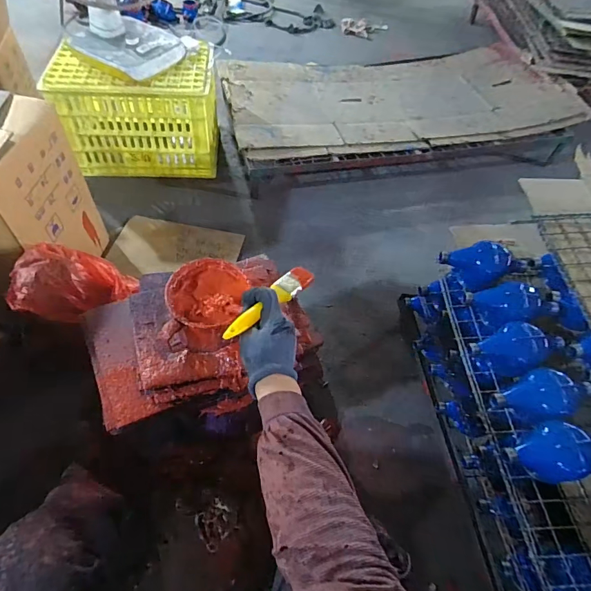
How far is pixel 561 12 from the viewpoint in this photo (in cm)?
142.8

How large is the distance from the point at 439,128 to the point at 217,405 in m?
1.262

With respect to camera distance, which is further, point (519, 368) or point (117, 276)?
point (117, 276)

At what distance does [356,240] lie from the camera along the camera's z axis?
121.8 centimetres

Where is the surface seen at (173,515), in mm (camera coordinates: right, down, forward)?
(-256, 458, 804)

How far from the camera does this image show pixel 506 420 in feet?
2.405

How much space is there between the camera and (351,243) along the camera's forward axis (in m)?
1.221

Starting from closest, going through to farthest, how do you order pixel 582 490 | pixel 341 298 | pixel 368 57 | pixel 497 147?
pixel 582 490 < pixel 341 298 < pixel 497 147 < pixel 368 57

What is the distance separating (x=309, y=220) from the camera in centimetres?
133.0

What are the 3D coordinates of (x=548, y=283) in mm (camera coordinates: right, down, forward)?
(475, -22, 791)

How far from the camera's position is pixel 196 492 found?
2.688 ft

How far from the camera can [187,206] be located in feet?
4.494

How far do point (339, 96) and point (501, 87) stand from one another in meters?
0.596

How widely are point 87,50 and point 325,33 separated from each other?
141.9cm

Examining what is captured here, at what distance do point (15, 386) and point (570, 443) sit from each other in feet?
3.614

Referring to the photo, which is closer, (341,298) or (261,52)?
(341,298)

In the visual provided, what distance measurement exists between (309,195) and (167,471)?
1.036m

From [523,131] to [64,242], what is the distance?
148.9 centimetres

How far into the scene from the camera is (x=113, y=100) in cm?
124.1

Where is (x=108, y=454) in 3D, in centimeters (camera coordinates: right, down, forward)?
(-41.3, 34.9, 84.0)

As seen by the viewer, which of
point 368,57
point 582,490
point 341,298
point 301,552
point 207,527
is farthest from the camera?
point 368,57

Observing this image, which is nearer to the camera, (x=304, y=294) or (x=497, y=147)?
(x=304, y=294)

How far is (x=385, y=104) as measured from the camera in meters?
1.558
